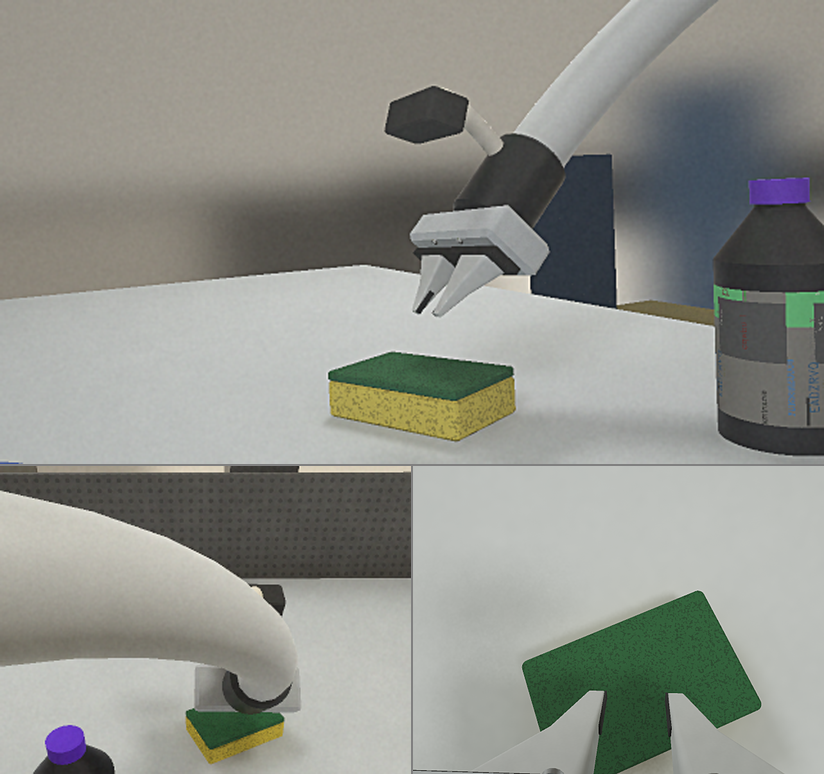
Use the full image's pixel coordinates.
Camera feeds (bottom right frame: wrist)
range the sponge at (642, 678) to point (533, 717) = 0.075 meters
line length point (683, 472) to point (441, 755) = 0.246 meters
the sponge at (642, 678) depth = 0.149 meters
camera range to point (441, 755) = 0.179 meters
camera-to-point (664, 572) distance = 0.199 meters
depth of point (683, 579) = 0.196 meters
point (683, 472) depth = 0.222 meters
